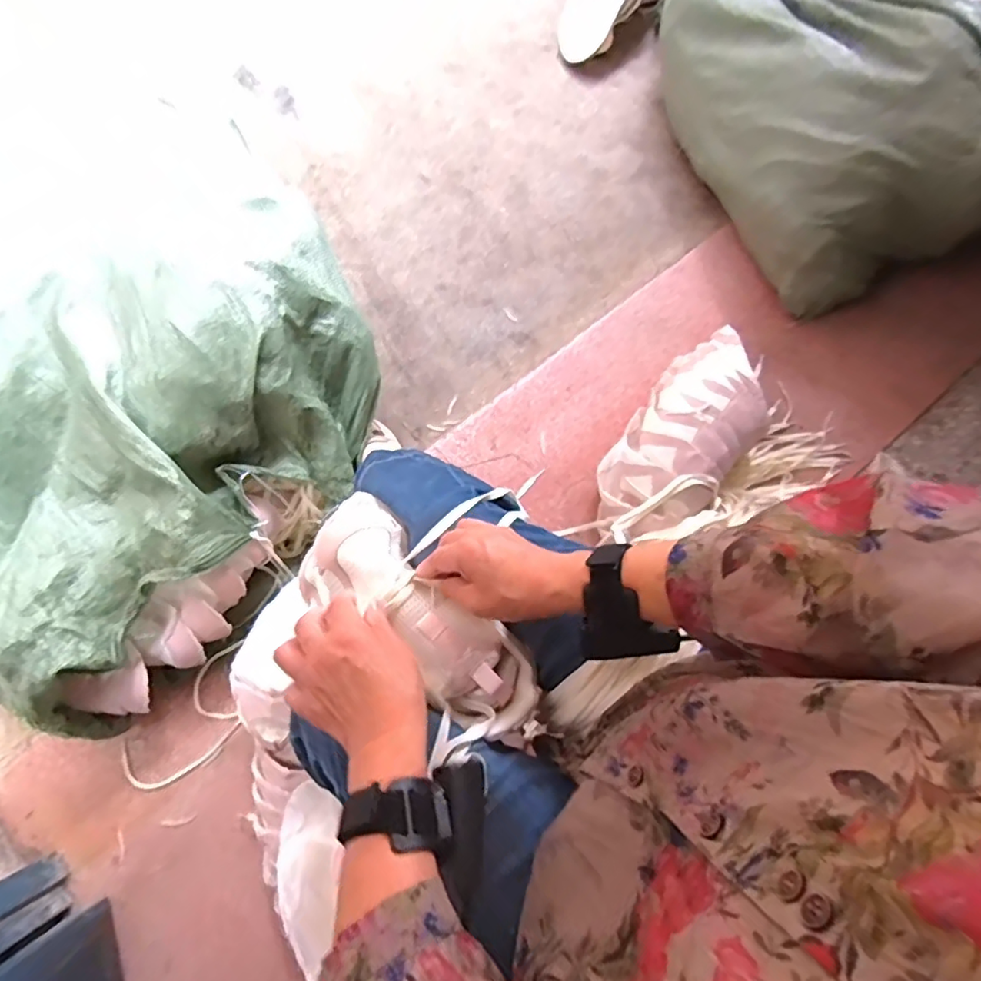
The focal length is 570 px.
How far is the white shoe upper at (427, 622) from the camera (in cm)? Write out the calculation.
Edge pixels: (322, 524), (523, 724)
True size ~ 24.0 cm
Size in the image = sqrt((523 - 322)**2 + (724 - 524)**2) = 284 px
Depth = focal length * true size / size in the image = 570 * 24.0 / 284 = 48.2 cm
